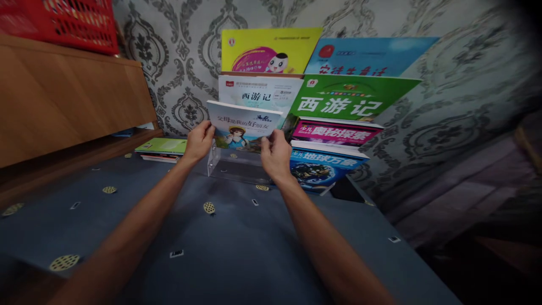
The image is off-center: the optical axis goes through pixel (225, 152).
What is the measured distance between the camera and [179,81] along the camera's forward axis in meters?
0.596

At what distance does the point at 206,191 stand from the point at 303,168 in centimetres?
27.6

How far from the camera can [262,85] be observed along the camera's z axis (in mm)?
277

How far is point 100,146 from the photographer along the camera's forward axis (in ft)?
1.913

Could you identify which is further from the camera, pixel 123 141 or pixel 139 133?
pixel 139 133

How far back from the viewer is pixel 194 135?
0.292 meters

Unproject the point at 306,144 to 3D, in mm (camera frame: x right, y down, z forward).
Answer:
(186, -23, 307)

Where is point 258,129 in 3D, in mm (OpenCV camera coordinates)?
(69, -65, 284)

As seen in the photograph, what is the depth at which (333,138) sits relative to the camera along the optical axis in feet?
0.988

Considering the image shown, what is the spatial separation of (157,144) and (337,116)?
0.611 m

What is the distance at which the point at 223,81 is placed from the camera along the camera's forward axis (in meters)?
0.290

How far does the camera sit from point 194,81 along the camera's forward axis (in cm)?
58.1

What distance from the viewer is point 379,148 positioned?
2.036 ft

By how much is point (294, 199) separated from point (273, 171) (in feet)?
0.234

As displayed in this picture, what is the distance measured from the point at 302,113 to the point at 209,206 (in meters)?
0.375

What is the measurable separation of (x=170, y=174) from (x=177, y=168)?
0.020 meters

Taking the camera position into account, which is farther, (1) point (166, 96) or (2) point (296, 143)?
(1) point (166, 96)

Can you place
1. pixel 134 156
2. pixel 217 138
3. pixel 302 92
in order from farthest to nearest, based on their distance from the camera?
pixel 134 156 → pixel 217 138 → pixel 302 92

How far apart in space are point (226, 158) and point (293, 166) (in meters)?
0.271

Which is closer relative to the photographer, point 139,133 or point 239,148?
point 239,148

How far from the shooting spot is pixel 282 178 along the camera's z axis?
24.3 centimetres

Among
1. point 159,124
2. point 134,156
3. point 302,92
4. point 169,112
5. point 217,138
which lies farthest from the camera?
point 159,124

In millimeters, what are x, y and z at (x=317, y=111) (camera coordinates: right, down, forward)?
(205, -121, 298)
